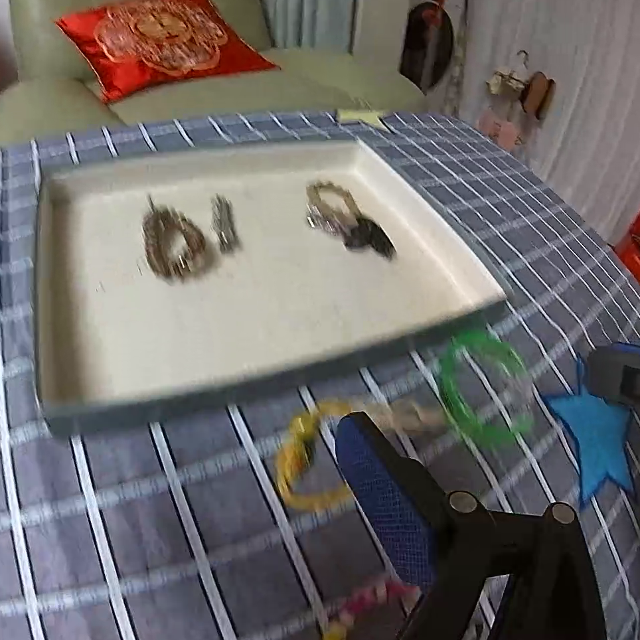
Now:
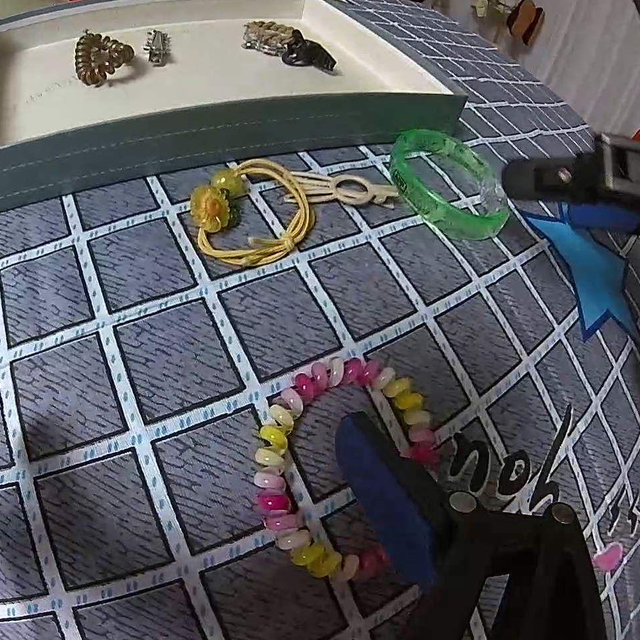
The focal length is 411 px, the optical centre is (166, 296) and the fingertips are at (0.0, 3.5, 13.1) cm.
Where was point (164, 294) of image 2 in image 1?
[250, 535]
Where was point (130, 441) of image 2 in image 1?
out of view
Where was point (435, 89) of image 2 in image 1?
[488, 288]
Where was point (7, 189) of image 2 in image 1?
[97, 420]
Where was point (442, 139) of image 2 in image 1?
[485, 336]
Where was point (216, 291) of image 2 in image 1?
[293, 533]
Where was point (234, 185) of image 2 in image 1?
[310, 432]
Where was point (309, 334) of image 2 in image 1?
[363, 567]
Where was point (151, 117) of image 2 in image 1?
[240, 383]
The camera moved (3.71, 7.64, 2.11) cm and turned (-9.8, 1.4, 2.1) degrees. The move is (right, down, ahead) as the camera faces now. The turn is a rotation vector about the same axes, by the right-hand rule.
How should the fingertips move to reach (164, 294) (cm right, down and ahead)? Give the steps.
Same point in image 1: (250, 535)
Lens distortion: too large to triangulate
Estimated depth ~ 14.9 cm
Right of the camera = (x - centre x) * depth / focal length = (164 - 166) * 14.9 / 411 = -0.1 cm
Down from the camera = (y - centre y) * depth / focal length = (294 - 296) * 14.9 / 411 = -0.1 cm
From the fingertips = (right, down, depth) - fingertips = (-0.1, -0.1, 14.9) - (0.0, 3.5, 13.1) = (-0.1, -3.6, 1.8) cm
Would the fingertips close on that exact spot? no
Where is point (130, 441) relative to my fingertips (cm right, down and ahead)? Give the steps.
Same point in image 1: out of view, so can't triangulate
Estimated depth ~ 12.0 cm
Right of the camera ~ -1.1 cm
Down from the camera ~ 4.4 cm
From the fingertips = (right, down, depth) - fingertips = (-1.1, 4.4, 12.0) - (0.0, 3.5, 13.1) = (-1.1, 0.9, -1.1) cm
Would the fingertips close on that exact spot? yes
